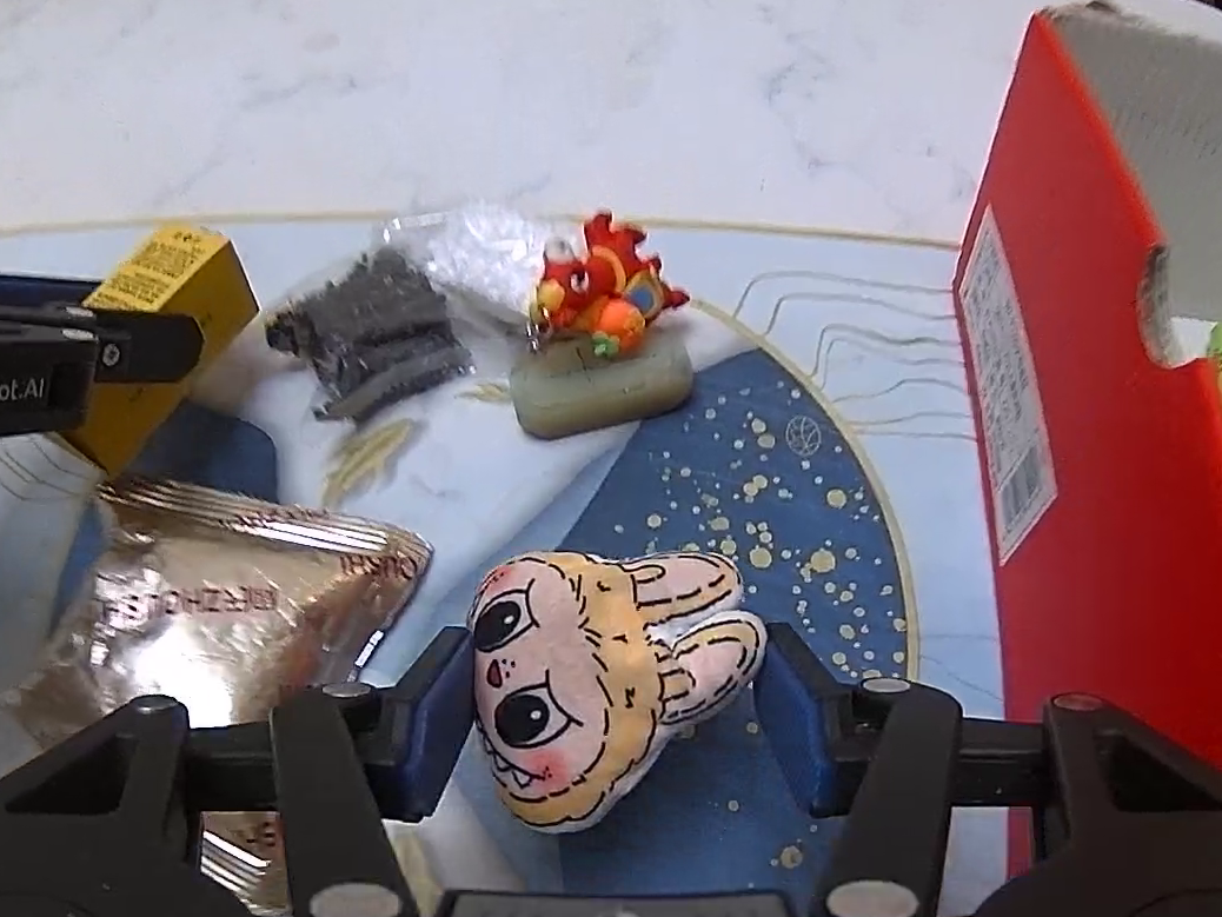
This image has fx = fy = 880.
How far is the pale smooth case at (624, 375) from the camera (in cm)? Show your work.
Actual size ≈ 5.1 cm
Endpoints: (512, 401), (690, 360)
Size in the image = √((690 − 512)² + (401 − 360)²) = 183 px
Distance from the camera = focal length × actual size / size in the image = 880 × 5.1 / 183 = 24.5 cm
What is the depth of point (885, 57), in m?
0.363
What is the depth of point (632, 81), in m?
0.352
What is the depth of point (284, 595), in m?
0.201
